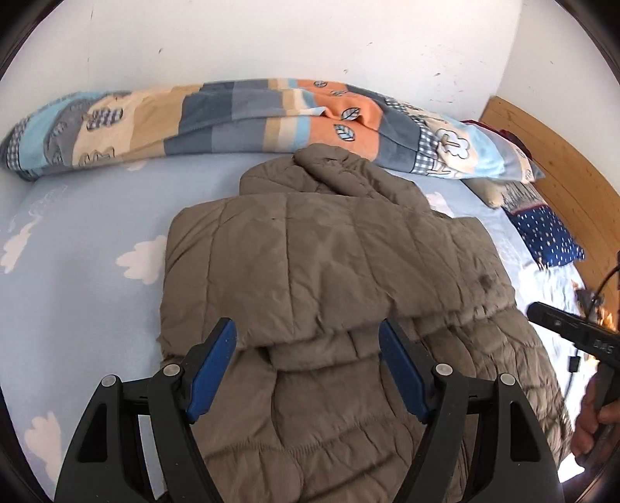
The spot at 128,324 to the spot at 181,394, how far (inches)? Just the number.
8.1
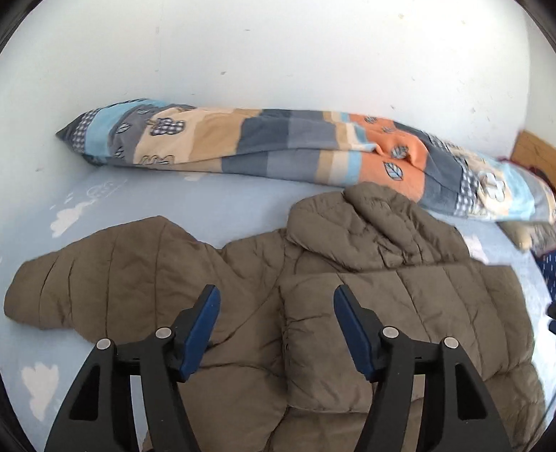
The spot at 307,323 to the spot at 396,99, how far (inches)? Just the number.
37.2
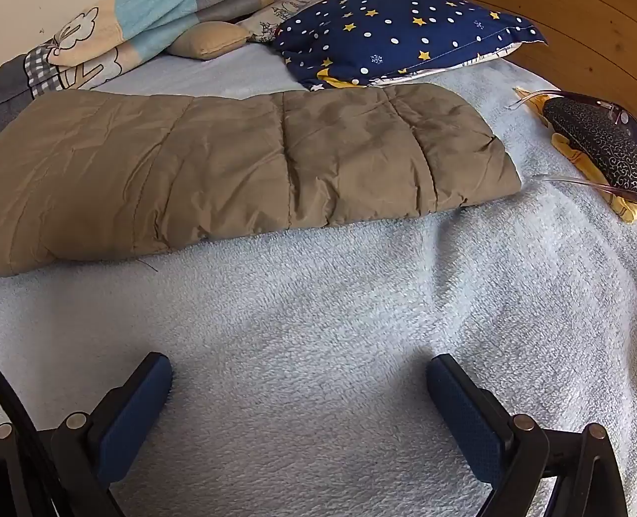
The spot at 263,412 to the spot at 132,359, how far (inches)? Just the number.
2.1
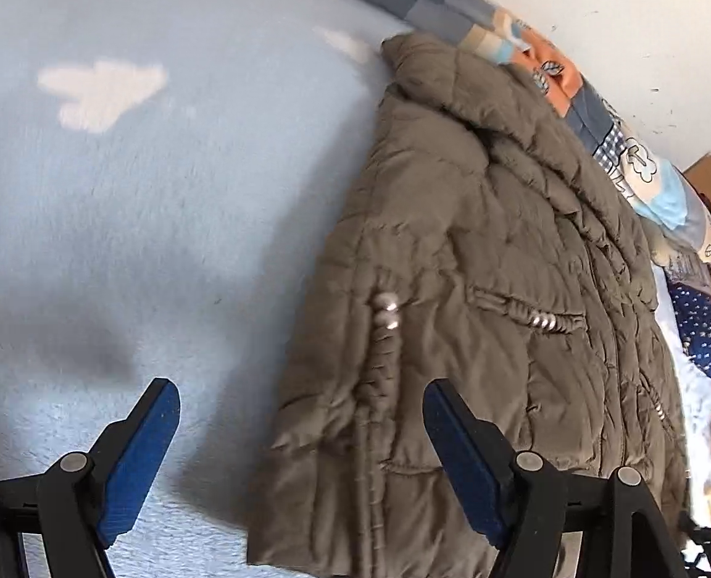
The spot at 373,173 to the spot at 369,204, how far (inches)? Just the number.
1.3
